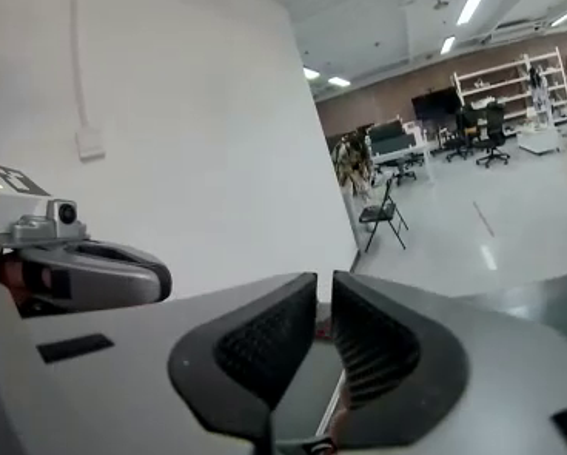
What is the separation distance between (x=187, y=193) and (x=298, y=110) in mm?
1301

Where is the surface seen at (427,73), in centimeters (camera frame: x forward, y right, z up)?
(343.6, 291.4, 302.1)

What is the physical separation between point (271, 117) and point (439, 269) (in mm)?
1943

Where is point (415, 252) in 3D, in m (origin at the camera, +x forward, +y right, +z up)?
(2.275, 1.363, -0.320)

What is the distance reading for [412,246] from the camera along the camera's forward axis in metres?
2.38

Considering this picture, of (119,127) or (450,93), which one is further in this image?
(450,93)

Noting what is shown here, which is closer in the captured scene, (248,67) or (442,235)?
(248,67)

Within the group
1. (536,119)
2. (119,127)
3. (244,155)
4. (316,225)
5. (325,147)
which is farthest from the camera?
(536,119)

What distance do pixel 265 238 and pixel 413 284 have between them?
139.6 centimetres

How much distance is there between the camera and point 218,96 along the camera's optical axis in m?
1.11

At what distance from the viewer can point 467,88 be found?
11.123 feet

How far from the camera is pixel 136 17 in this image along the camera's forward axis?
0.69 m

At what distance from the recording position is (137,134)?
2.627 ft

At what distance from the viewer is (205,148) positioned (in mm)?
1065

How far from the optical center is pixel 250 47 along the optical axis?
131.6cm

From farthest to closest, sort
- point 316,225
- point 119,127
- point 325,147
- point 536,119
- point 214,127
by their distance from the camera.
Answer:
point 536,119
point 325,147
point 316,225
point 214,127
point 119,127

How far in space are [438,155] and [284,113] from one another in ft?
16.49

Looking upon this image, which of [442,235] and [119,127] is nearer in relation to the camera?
[119,127]

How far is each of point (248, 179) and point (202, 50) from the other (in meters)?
0.77

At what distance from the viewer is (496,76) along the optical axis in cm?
297.4

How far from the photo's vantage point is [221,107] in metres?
1.14

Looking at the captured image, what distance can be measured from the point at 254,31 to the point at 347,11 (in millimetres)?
1723

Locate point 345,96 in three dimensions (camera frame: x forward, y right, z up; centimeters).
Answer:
(418.9, 126.2, 269.6)
